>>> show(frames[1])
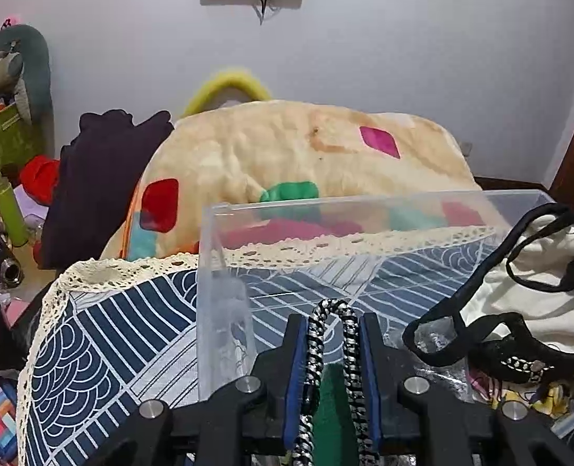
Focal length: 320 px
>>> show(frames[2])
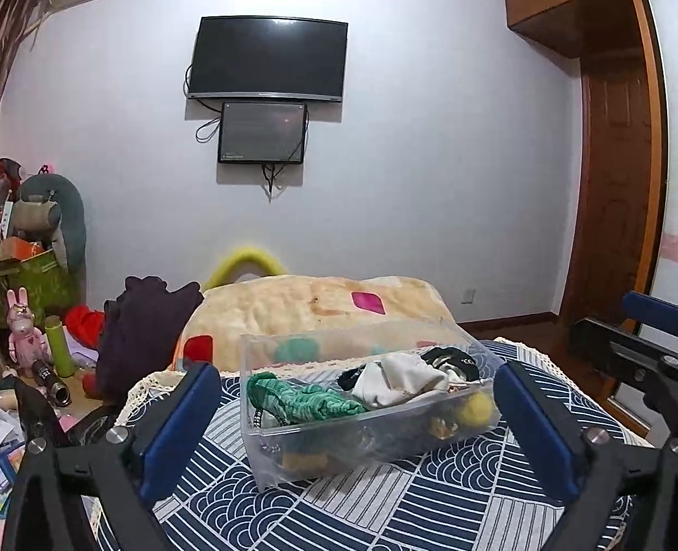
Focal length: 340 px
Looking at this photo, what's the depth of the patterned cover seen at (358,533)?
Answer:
Depth: 200 mm.
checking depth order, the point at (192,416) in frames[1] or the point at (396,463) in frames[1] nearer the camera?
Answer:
The point at (192,416) in frames[1] is nearer the lens.
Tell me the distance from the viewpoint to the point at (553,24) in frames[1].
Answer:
Its depth is about 1065 mm.
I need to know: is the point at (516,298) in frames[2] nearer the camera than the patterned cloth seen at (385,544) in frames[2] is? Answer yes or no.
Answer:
No
